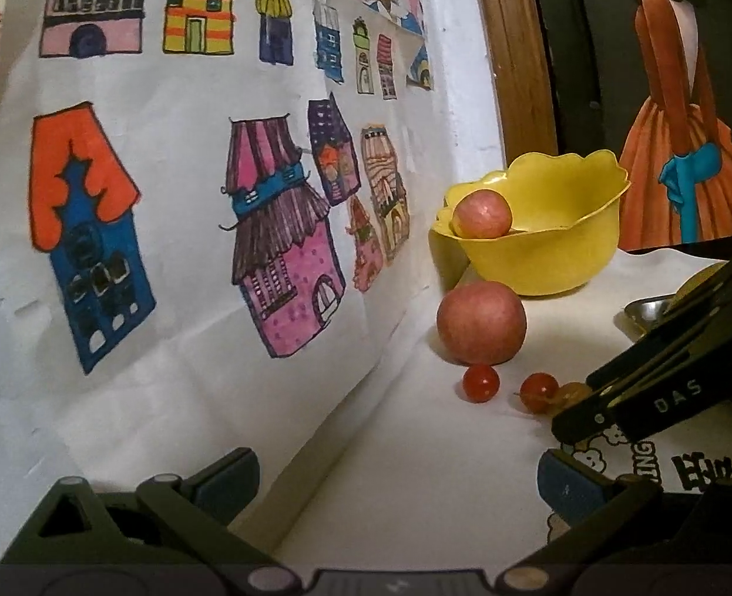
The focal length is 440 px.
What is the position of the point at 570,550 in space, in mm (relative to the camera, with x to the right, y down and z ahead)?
(35, 42, 59)

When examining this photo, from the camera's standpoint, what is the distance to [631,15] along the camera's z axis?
0.662 meters

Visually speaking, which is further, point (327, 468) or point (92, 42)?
point (327, 468)

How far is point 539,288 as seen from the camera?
1.340 feet

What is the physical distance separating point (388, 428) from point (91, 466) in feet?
0.607

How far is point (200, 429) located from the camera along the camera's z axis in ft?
0.479

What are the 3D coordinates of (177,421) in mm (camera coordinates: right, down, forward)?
(-67, 41, 139)

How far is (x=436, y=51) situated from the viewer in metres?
0.518

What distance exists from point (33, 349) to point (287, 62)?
18.0 cm

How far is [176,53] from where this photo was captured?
0.139 m

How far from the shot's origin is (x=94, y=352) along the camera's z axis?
0.381 ft

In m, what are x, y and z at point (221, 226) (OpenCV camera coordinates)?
(-0.059, -0.030, 0.170)

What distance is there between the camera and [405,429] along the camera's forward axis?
258 millimetres

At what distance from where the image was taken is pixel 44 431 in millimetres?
96

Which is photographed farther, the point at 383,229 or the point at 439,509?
the point at 383,229

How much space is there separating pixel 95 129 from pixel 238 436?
12.5cm

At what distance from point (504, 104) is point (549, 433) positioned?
48.7 cm

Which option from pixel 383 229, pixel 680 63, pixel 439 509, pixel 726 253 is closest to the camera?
pixel 439 509

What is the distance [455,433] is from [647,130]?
0.867 m

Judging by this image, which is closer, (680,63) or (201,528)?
(201,528)

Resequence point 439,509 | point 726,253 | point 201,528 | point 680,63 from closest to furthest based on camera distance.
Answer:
point 201,528 → point 439,509 → point 680,63 → point 726,253

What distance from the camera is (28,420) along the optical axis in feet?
0.302

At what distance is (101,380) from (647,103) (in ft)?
3.349
